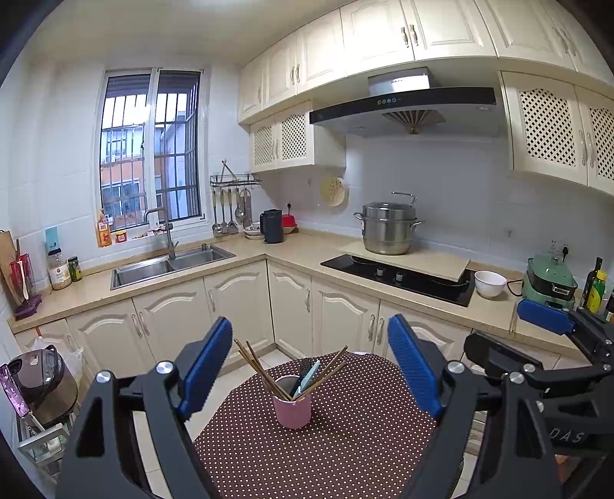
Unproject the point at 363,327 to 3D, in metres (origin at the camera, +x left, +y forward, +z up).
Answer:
(-0.252, 1.026, -0.323)

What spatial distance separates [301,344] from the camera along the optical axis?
1.44 meters

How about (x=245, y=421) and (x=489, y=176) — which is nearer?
(x=245, y=421)

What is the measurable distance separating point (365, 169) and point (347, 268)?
2.374ft

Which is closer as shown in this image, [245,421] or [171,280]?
[245,421]

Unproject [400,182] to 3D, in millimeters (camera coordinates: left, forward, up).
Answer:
(-556, 1308, 451)

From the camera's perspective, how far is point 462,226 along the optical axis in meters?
1.09

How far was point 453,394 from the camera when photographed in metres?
0.06

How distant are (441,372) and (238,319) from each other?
1.48 metres

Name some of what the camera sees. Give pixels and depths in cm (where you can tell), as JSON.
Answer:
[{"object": "double sink", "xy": [169, 265], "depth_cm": 132.6}, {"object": "black hob", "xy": [399, 278], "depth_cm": 95.4}, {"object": "brown polka-dot cloth", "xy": [345, 441], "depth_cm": 38.3}, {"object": "white bowl", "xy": [490, 283]}, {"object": "pale green utensil", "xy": [307, 378], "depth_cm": 42.5}, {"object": "pink cup", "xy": [292, 408], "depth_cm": 39.9}]

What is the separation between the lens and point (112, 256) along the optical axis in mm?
1220

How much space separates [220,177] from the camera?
1.71 metres

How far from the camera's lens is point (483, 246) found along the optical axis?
40.31 inches

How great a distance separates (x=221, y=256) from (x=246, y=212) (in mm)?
592

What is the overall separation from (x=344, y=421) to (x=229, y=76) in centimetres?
230.0

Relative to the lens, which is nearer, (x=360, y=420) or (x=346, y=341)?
(x=360, y=420)

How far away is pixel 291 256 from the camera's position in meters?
1.40

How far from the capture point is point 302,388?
16.88 inches
